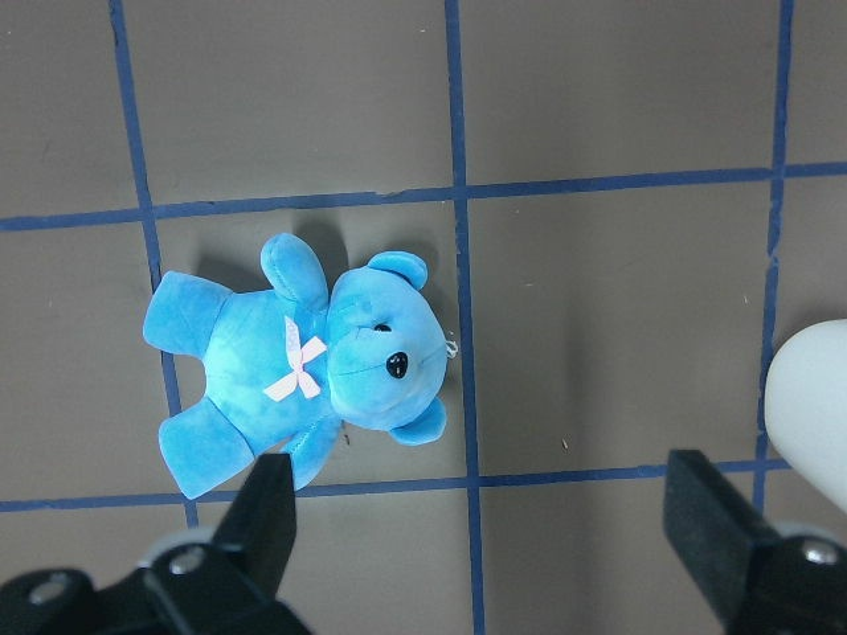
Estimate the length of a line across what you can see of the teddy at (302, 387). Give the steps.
True span ≈ 15.0 cm
Endpoints: (260, 254), (326, 460)
Span in the image = √((326 − 260)² + (460 − 254)²) = 216 px
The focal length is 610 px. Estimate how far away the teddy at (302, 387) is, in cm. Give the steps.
Distance from the camera = focal length × true span ÷ span in the image = 610 × 15.0 ÷ 216 = 42.4 cm
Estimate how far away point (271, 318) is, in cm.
42.2
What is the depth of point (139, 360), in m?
0.481
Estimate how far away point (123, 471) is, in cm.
49.2
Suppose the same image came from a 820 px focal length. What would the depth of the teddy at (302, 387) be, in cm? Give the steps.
Distance from the camera = focal length × true span ÷ span in the image = 820 × 15.0 ÷ 216 = 56.9 cm
